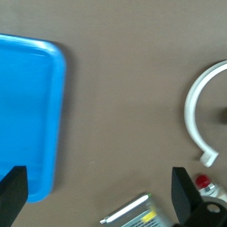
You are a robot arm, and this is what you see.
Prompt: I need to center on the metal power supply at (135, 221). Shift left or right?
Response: The answer is right.

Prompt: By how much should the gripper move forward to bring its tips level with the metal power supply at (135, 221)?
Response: It's 21.6 centimetres.

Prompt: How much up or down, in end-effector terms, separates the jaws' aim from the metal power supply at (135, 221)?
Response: About 17.4 centimetres down.

